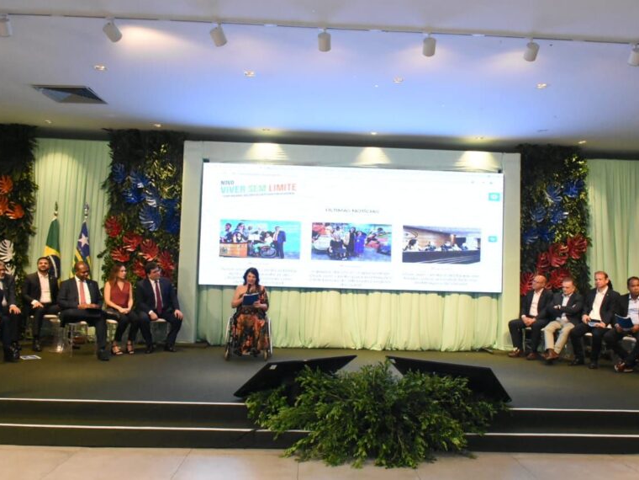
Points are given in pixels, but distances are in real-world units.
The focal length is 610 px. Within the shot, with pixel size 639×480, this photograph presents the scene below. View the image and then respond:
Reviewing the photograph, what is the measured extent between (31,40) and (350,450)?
436 cm

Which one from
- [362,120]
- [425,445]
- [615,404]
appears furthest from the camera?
[362,120]

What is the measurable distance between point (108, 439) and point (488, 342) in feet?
18.5

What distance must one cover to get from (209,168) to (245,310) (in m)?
2.37

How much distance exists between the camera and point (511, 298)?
845 cm

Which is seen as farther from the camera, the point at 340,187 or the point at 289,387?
the point at 340,187

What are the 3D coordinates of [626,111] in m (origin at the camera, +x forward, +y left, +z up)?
(6.89, -3.53, 1.47)

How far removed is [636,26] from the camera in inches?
185

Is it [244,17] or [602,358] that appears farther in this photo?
[602,358]

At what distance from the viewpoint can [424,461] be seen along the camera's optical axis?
14.0 ft

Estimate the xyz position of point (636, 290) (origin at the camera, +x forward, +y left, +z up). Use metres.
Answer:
(7.08, -3.74, -0.60)

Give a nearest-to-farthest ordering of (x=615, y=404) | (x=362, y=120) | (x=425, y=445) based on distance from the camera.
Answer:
(x=425, y=445), (x=615, y=404), (x=362, y=120)

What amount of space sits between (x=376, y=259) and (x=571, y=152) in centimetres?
327

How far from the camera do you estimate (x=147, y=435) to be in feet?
14.8

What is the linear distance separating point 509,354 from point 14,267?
6752mm

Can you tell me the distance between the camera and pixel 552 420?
15.8ft

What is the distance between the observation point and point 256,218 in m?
8.42

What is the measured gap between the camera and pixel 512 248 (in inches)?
335

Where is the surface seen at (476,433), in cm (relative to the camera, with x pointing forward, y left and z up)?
(450, -117, -144)

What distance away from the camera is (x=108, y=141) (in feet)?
28.6

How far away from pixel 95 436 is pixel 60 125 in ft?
17.3

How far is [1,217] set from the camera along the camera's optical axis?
328 inches
